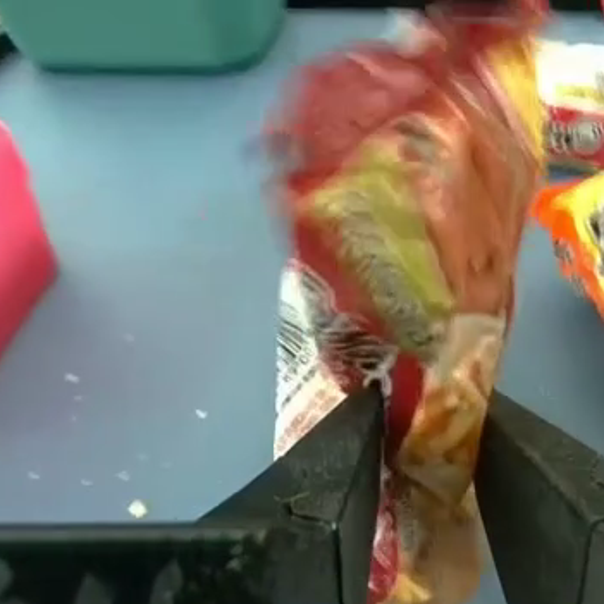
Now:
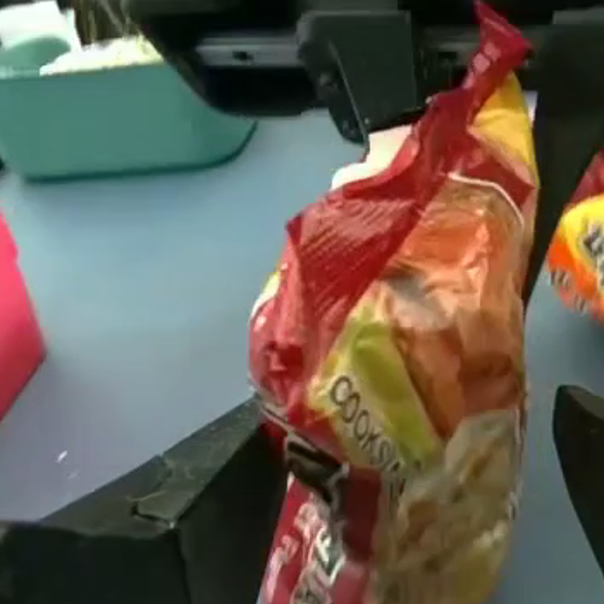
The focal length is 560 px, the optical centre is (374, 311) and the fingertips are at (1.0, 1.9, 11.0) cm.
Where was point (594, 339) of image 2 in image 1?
[586, 323]
